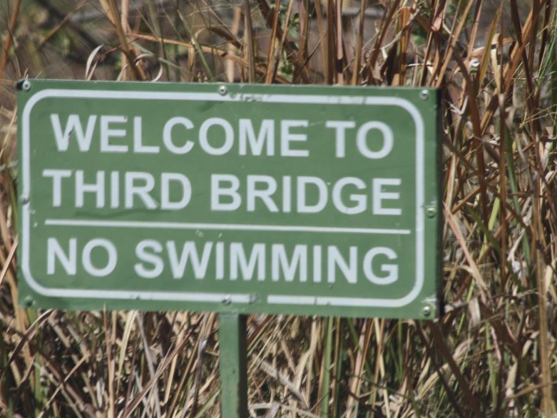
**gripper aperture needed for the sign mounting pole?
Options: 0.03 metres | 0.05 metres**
0.05 metres

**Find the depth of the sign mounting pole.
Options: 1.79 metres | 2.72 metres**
2.72 metres

